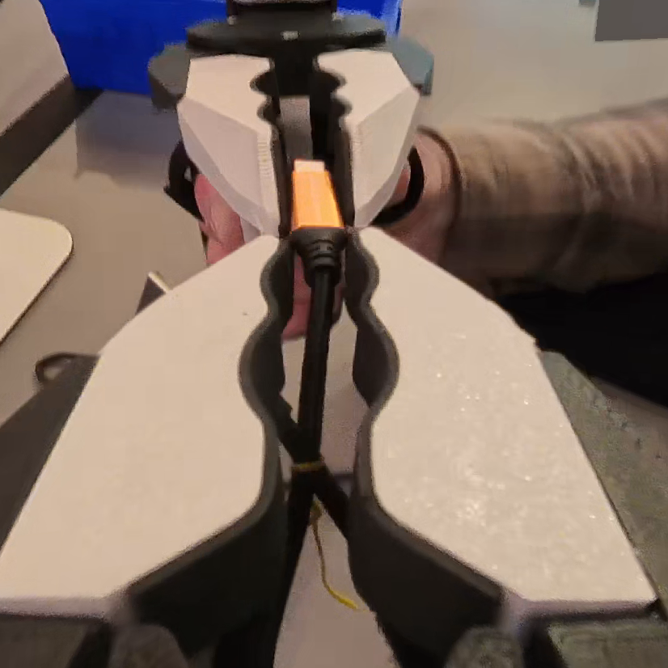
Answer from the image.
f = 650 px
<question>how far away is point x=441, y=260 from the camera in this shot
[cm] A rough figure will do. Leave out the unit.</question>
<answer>35</answer>
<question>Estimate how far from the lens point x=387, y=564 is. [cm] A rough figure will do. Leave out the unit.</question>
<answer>7</answer>
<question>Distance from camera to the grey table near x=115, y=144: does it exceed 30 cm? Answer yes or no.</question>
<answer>yes</answer>
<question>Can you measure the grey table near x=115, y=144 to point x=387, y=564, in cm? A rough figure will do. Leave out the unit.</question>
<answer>53</answer>
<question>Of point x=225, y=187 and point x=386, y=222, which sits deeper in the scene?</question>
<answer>point x=386, y=222</answer>
